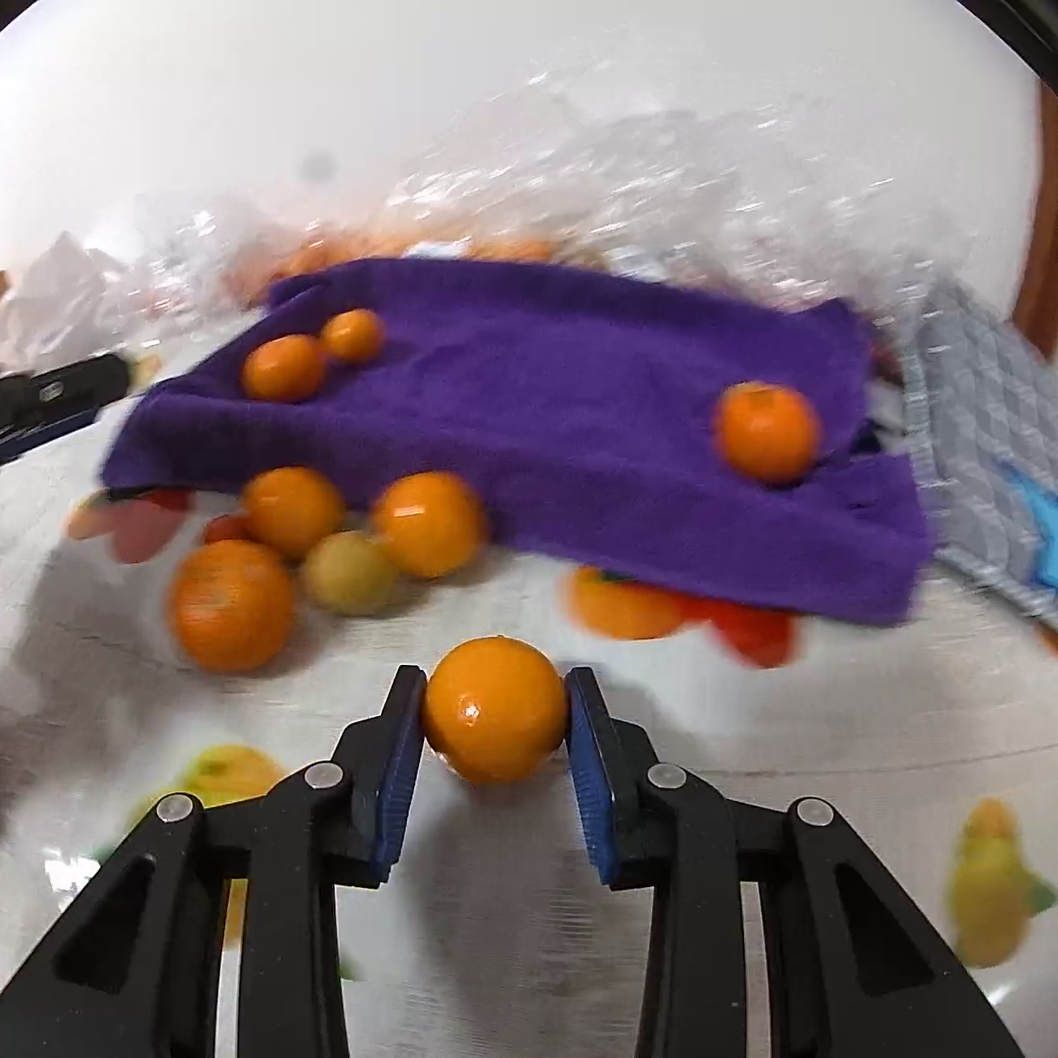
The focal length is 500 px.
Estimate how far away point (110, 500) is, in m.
0.196
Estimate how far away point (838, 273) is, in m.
0.244
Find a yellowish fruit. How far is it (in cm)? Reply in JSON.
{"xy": [349, 572], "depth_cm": 14.4}
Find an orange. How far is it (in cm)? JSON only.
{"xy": [494, 710], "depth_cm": 10.0}
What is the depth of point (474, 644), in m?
0.113
